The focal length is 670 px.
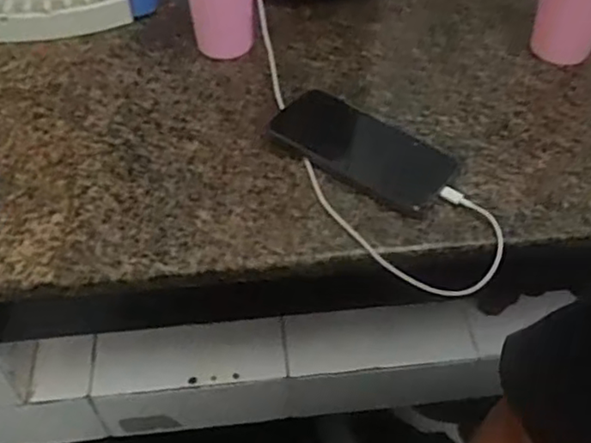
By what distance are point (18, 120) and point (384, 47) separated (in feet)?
1.236

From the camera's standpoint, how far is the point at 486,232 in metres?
0.552

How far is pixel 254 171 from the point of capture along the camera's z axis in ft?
1.970

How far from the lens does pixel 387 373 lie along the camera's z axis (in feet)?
2.297

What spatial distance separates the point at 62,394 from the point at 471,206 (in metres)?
0.440

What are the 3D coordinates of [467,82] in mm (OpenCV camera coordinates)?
(174, -140, 676)

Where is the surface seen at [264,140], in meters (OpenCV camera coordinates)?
(-0.029, -0.075, 0.622)

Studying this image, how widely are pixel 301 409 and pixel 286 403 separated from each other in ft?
0.090

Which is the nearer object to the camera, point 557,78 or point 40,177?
point 40,177

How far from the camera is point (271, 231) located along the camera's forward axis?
1.822ft

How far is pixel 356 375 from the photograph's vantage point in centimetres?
69.7

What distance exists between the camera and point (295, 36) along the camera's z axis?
0.726m

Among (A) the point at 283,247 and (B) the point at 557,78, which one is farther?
(B) the point at 557,78

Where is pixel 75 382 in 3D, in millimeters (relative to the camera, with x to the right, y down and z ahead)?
(-222, 163, 683)

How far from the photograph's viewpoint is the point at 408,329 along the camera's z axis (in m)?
0.731

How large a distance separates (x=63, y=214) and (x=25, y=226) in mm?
31

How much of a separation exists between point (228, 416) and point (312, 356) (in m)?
0.118

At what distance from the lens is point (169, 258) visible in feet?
1.761

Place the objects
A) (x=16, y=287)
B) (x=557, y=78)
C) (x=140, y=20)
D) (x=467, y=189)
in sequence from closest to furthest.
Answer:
1. (x=16, y=287)
2. (x=467, y=189)
3. (x=557, y=78)
4. (x=140, y=20)

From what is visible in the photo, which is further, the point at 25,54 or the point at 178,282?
the point at 25,54

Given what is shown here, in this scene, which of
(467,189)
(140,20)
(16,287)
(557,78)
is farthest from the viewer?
(140,20)

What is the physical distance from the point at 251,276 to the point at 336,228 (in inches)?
3.15

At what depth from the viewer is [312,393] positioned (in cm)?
71.0
